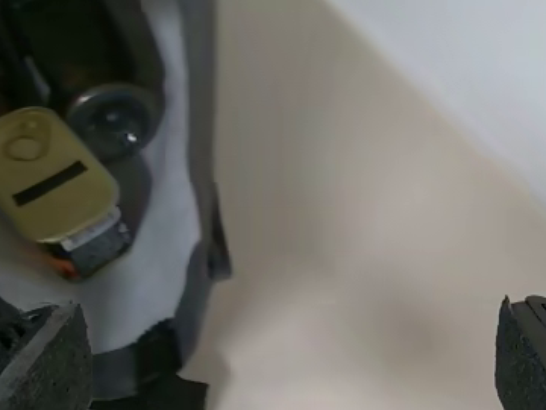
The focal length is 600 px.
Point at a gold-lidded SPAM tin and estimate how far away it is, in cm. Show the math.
Position in the image: (43, 176)
Edge pixels: (12, 221), (93, 156)
Span in pixels = √((93 − 12)² + (221 − 156)²) = 104 px
Actual span ≈ 5.7 cm
Depth = focal length × actual span ÷ span in pixels = 600 × 5.7 ÷ 104 = 32.9 cm
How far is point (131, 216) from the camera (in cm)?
37.5
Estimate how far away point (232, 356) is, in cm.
33.8
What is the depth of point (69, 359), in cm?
10.7
